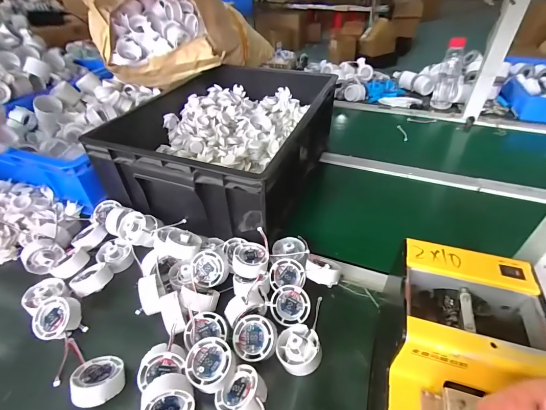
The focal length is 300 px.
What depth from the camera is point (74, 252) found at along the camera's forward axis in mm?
501

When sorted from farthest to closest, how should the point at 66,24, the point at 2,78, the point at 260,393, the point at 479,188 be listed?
the point at 66,24
the point at 2,78
the point at 479,188
the point at 260,393

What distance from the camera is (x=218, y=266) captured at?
45.0 cm

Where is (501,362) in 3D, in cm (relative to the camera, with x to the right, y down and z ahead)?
(18.6, 12.8, 24.6)

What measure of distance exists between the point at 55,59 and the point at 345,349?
3.643ft

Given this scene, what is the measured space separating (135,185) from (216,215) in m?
0.160

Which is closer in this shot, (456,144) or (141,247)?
(141,247)

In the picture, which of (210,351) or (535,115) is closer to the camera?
(210,351)

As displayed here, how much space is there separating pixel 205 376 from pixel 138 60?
0.705 meters

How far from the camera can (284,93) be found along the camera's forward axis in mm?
778

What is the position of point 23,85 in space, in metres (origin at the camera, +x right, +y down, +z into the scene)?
(-0.651, -0.311, 0.784)

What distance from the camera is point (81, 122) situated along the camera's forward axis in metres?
0.711

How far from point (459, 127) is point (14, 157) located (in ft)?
3.684

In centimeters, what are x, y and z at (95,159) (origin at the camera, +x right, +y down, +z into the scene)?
(-31.2, -8.0, 52.8)

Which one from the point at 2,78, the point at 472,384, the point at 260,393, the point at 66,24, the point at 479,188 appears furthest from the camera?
the point at 66,24

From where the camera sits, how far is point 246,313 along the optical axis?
0.400m

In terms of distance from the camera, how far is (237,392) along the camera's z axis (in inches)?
13.25

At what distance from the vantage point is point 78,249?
506 millimetres

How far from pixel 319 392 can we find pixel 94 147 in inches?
19.52

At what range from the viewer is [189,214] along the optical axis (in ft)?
1.812

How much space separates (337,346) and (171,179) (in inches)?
13.36

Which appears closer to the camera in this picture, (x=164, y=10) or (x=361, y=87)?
(x=164, y=10)

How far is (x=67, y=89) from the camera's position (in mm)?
762
